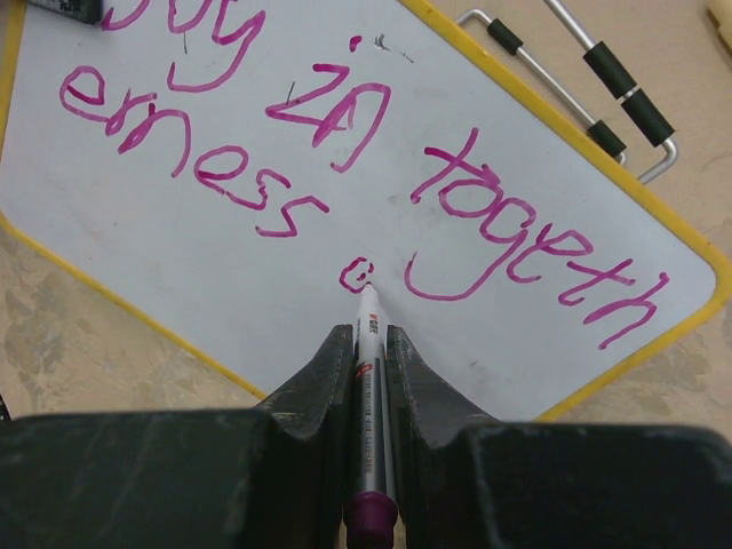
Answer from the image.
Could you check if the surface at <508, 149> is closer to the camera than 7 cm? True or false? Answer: false
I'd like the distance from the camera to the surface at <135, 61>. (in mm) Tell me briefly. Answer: The surface at <135, 61> is at a depth of 179 mm.
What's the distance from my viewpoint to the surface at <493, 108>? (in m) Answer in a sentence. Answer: From the lens, the surface at <493, 108> is about 0.162 m away.
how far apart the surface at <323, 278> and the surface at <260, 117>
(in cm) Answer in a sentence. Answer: The segment joining the surface at <323, 278> and the surface at <260, 117> has a length of 7.5 cm.
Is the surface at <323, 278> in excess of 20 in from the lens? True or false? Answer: false
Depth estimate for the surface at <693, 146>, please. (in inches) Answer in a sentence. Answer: The camera is separated from the surface at <693, 146> by 11.9 in.
